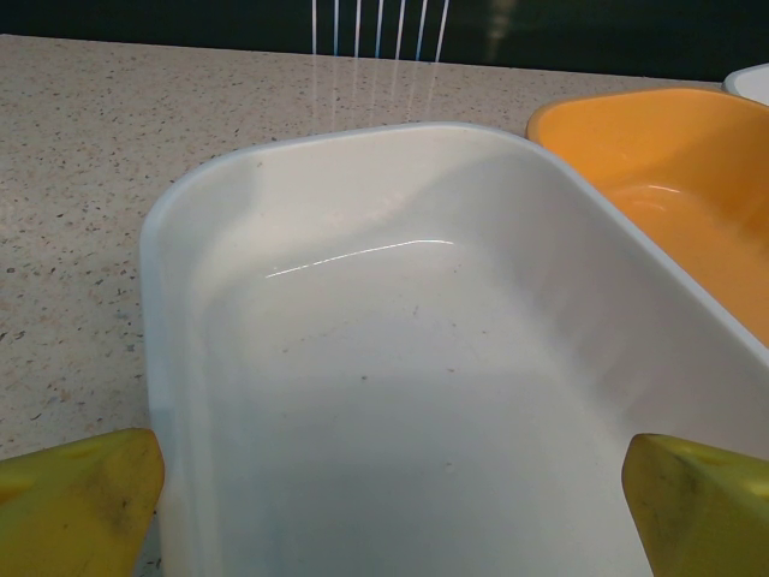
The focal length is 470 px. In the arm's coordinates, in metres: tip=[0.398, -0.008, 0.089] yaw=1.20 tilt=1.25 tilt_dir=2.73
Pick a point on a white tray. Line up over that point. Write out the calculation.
White tray: at (415, 339)
Spot straight below the gripper: (364, 560)
Error right in the image: about 0.018 m
Error up in the image: about 0.086 m
Image right, in the arm's axes = (cos(yaw), sin(yaw)) = (cos(1.20), sin(1.20)) = (0.362, 0.932)
Image up, in the arm's axes = (-sin(yaw), cos(yaw)) = (-0.932, 0.362)
Move = error right * image right + error up * image up = 0.018 * (0.362, 0.932) + 0.086 * (-0.932, 0.362) = (-0.074, 0.048) m
Target = tip + move = (0.398, -0.008) + (-0.074, 0.048) = (0.324, 0.040) m
Distance to move = sqrt((-0.074)^2 + 0.048^2) = 0.088 m
Already lined up (within 0.02 m)? 0.088 >= 0.02, so no
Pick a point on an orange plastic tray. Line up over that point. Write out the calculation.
Orange plastic tray: at (677, 155)
Spot straight below the gripper: (364, 560)
Error right in the image: about 0.180 m
Error up in the image: about 0.219 m
Image right, in the arm's axes = (cos(yaw), sin(yaw)) = (cos(1.20), sin(1.20)) = (0.362, 0.932)
Image up, in the arm's axes = (-sin(yaw), cos(yaw)) = (-0.932, 0.362)
Move = error right * image right + error up * image up = 0.180 * (0.362, 0.932) + 0.219 * (-0.932, 0.362) = (-0.139, 0.247) m
Target = tip + move = (0.398, -0.008) + (-0.139, 0.247) = (0.259, 0.239) m
Distance to move = sqrt((-0.139)^2 + 0.247^2) = 0.283 m
Already lined up (within 0.02 m)? 0.283 >= 0.02, so no
